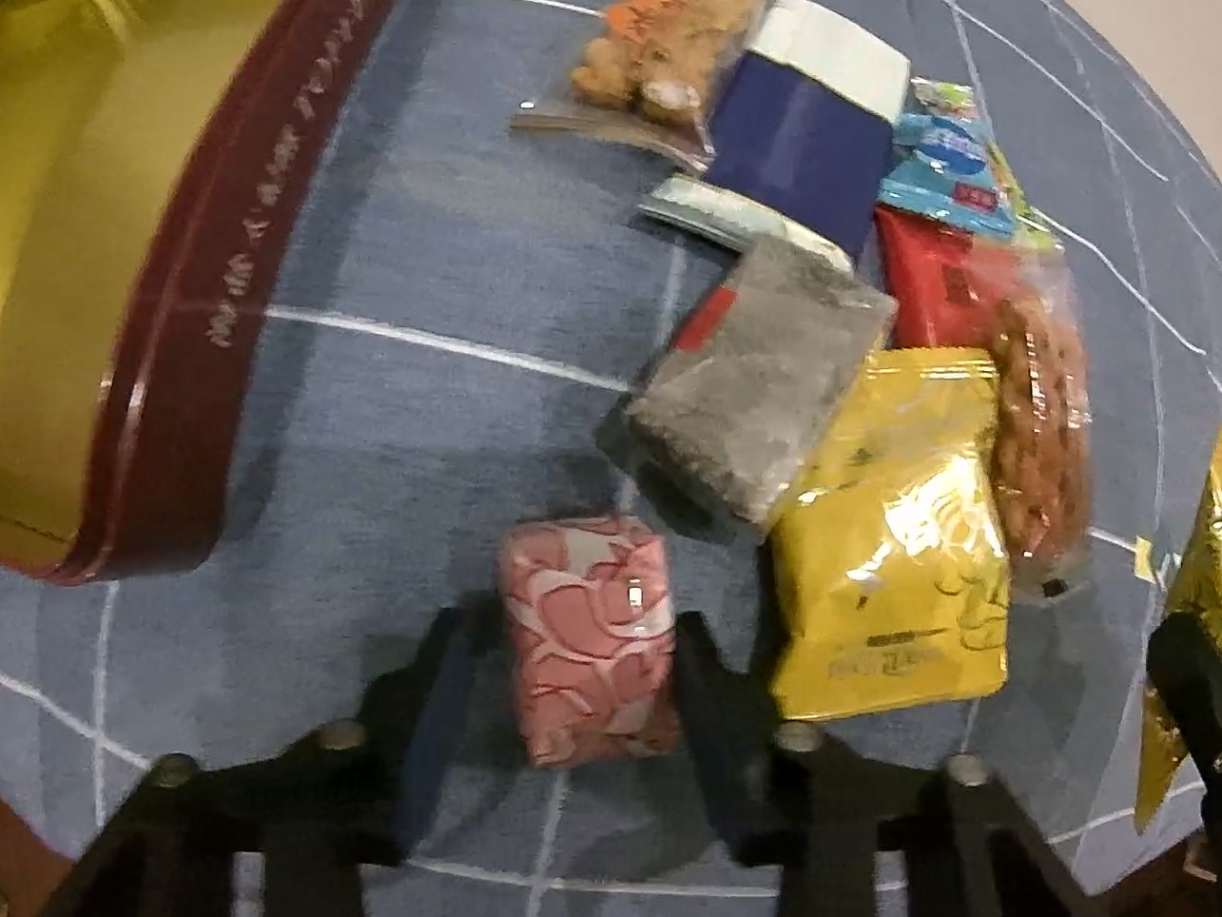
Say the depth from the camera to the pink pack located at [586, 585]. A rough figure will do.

11 cm

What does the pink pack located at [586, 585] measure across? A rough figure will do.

3 cm

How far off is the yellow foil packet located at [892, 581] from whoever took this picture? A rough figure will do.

12 cm

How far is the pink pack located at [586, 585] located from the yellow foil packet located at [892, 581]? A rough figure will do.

7 cm

